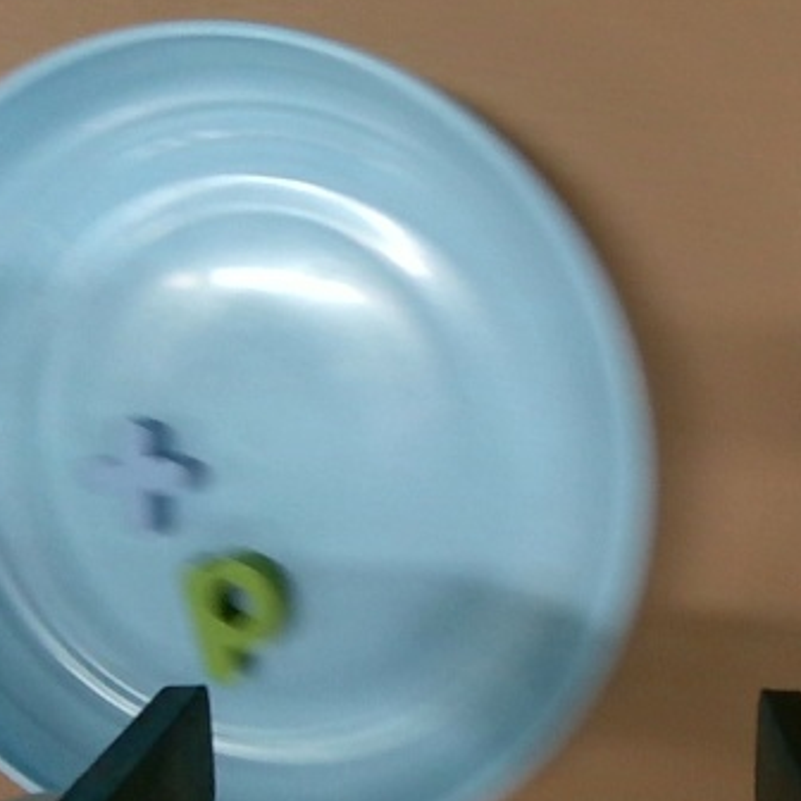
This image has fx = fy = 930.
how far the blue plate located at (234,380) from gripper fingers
The gap is 115 mm.
